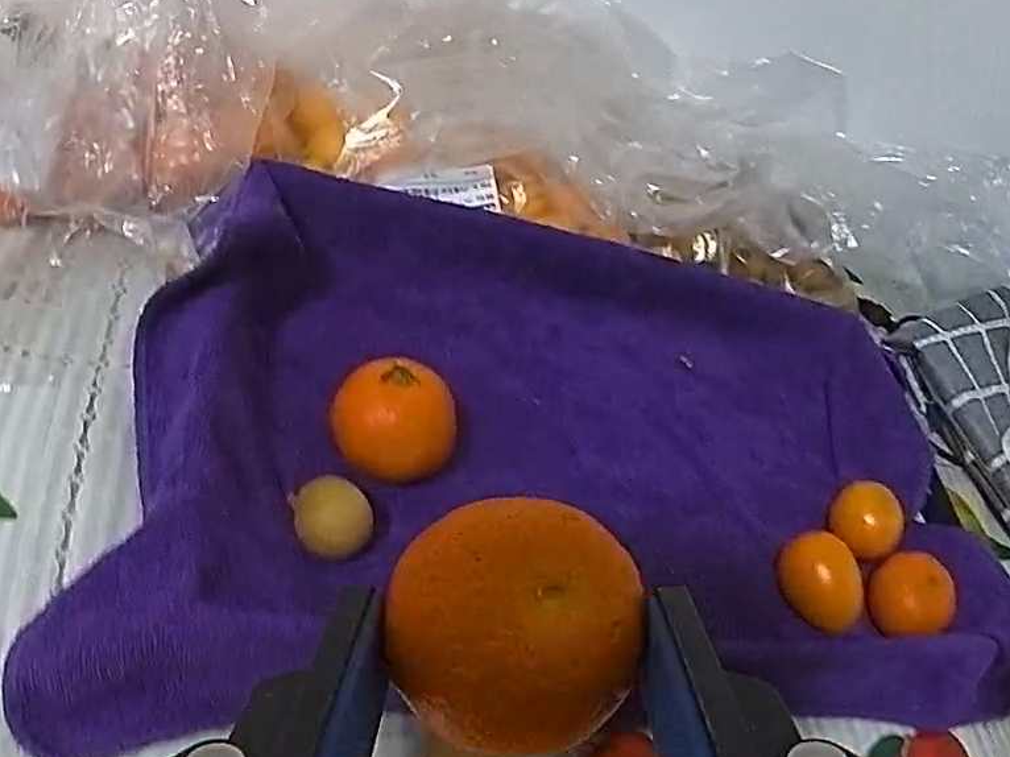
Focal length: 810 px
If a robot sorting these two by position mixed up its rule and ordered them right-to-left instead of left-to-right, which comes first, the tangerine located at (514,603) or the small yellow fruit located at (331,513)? the tangerine
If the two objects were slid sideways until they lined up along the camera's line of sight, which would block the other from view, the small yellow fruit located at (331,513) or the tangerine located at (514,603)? the tangerine
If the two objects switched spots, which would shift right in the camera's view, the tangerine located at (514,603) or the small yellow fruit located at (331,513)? the small yellow fruit
